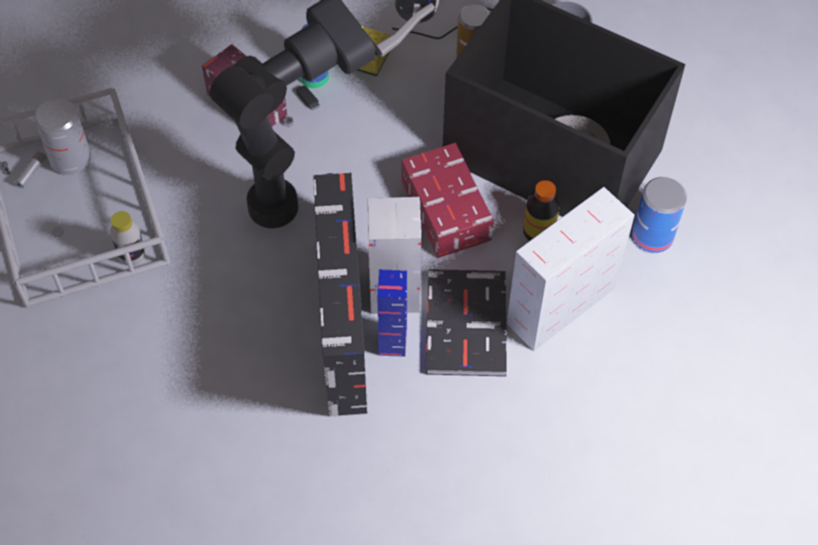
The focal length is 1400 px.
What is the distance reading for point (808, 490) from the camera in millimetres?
1975

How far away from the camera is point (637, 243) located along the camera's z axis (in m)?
2.17

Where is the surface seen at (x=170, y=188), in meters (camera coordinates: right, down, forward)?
(-0.381, -0.134, 2.234)

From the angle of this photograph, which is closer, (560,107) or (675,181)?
(675,181)

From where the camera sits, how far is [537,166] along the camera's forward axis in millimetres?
2138

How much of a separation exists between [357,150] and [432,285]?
11.45 inches

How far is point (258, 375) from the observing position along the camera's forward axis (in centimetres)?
206.5

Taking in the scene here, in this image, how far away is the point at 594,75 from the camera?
2210mm

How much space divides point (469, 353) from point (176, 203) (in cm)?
53.6

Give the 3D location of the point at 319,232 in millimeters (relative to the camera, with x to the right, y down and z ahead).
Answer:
(-127, -57, 1966)

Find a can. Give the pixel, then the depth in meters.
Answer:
(62, 136), 2.157 meters

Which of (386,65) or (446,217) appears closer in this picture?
(446,217)

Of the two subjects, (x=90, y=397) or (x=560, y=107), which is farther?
(x=560, y=107)

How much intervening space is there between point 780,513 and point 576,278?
435 mm

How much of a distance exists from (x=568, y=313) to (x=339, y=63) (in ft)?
1.65

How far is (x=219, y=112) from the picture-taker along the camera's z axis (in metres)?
2.31

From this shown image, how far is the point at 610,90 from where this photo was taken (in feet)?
7.28

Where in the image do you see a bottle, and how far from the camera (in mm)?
(126, 236), 2095 mm

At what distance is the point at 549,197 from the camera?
2090 mm
